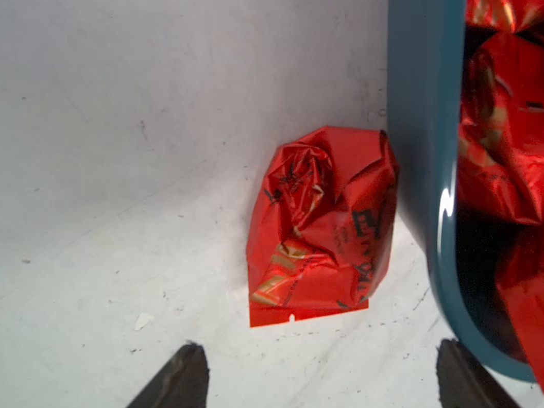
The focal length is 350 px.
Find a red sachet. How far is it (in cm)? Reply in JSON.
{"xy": [322, 224], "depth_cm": 10.9}
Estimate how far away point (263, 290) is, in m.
0.120
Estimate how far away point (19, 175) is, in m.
0.120
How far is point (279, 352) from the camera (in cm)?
16.0
